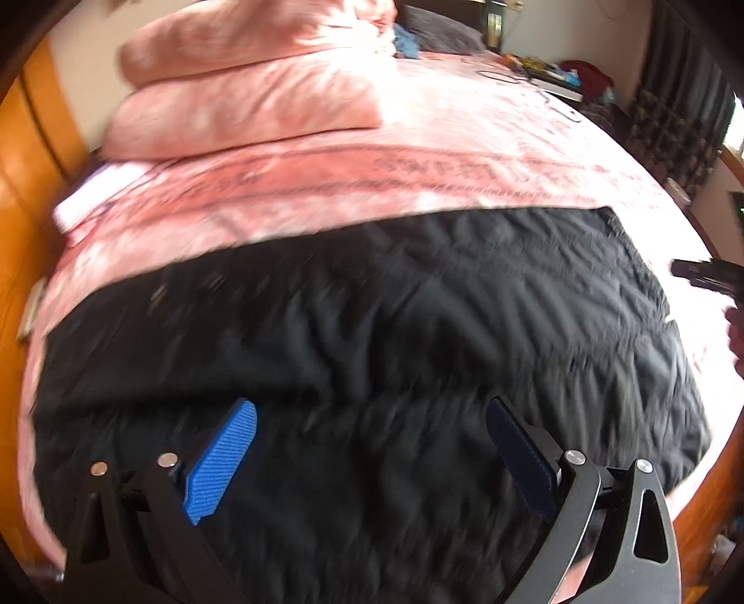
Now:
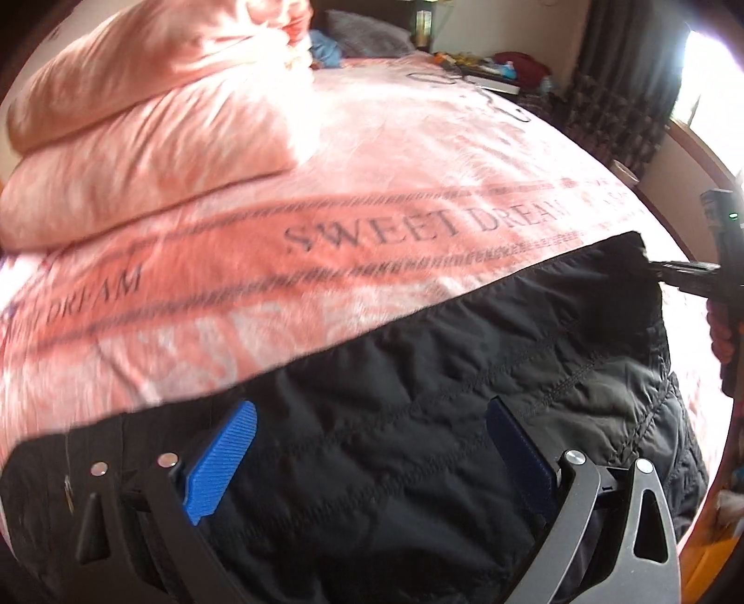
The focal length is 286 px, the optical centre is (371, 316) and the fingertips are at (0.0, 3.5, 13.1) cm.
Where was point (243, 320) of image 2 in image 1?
[344, 199]
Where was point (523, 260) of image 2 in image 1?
[544, 201]
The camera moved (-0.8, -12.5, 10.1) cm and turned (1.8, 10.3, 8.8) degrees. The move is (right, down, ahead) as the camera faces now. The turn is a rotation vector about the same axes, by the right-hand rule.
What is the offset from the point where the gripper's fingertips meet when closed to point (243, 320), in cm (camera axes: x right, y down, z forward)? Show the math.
In image 1: (344, 199)
Lens distortion: too large to triangulate
Depth by eye: about 22.1 cm
Right of the camera: about -10.6 cm
Down from the camera: about 0.4 cm
Offset = (right, down, depth) - fingertips = (-10.6, 0.4, 22.1) - (0.0, 3.5, 13.1) = (-10.6, -3.1, 9.0) cm
Between the fingers? no
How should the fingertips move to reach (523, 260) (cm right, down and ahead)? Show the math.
In image 1: (544, 201)
Lens distortion: too large to triangulate
Depth by eye: about 28.1 cm
Right of the camera: about 16.9 cm
Down from the camera: about -6.2 cm
Offset = (right, down, depth) - fingertips = (16.9, -6.2, 28.1) - (0.0, 3.5, 13.1) = (16.9, -9.7, 15.0) cm
Between the fingers? no
